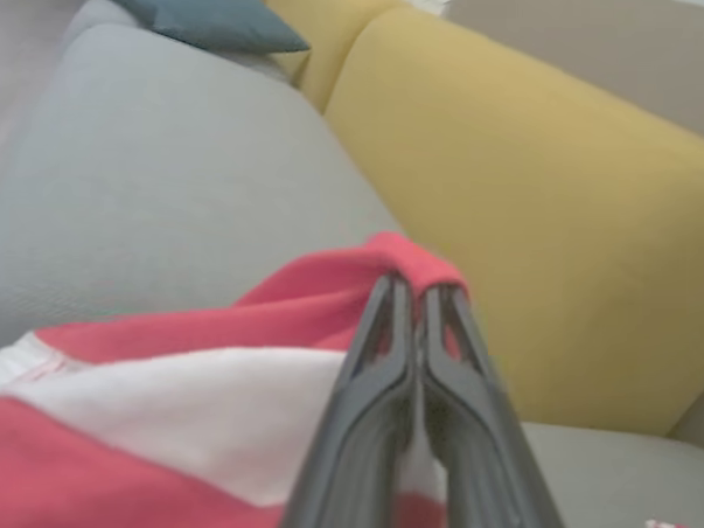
The photo places pixel x=236, y=117 at a depth of forty inches.
Of pixel x=167, y=104 and pixel x=19, y=15, the one nearer the lens is pixel x=167, y=104.
The segment joining pixel x=56, y=215 and pixel x=19, y=15 has a length of eighty-seven inches.
The distance from the camera to pixel x=56, y=215 is twenty-three inches.
Pixel x=670, y=118 is at a depth of thirty-seven inches.
